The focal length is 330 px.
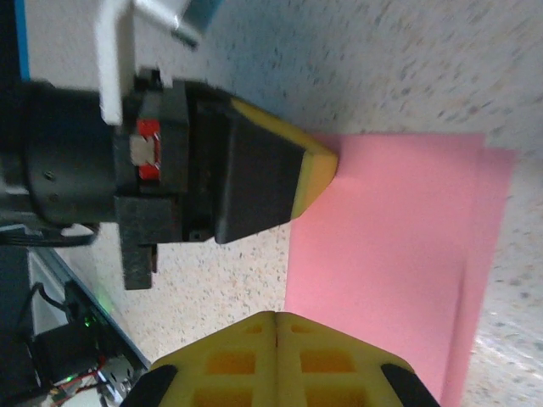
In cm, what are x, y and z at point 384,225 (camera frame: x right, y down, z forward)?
(5.6, 0.9, 16.5)

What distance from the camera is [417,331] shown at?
6.38 inches

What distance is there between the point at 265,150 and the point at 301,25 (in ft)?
0.291

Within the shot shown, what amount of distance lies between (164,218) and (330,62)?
0.388 ft

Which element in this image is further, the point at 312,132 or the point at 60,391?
the point at 60,391

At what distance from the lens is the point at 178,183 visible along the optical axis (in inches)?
4.27

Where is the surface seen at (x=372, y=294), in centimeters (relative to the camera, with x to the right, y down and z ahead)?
(5.2, 4.6, 17.5)

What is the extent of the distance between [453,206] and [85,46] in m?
0.381

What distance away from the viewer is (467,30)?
0.427 ft

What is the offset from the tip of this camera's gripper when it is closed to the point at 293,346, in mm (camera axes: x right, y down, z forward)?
(3, -5, -22)

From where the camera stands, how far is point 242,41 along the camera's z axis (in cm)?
20.6

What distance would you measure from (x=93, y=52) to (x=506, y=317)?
0.400 meters

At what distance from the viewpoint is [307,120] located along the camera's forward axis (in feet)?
0.604

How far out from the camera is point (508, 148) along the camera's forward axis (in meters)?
0.127

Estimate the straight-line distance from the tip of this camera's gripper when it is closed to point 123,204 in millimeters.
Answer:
61

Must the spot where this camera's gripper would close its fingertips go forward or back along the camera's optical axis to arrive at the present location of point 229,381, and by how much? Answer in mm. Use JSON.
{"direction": "back", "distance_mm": 34}

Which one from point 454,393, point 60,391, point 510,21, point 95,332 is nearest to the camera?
point 510,21

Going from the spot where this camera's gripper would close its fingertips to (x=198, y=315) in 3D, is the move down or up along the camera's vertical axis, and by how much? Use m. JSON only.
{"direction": "down", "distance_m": 0.059}

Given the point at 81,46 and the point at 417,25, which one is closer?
the point at 417,25

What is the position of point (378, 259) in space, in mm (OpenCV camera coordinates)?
(54, 27, 170)

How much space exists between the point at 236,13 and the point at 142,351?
1.142ft

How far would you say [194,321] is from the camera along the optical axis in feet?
0.948

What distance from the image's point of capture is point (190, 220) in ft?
0.493

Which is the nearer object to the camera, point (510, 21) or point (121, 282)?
point (510, 21)

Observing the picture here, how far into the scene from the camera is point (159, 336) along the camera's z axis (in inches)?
13.19

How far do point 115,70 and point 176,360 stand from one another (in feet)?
0.296

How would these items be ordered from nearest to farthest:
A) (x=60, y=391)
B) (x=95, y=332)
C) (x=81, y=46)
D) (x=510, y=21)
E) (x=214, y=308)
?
(x=510, y=21) < (x=214, y=308) < (x=81, y=46) < (x=60, y=391) < (x=95, y=332)
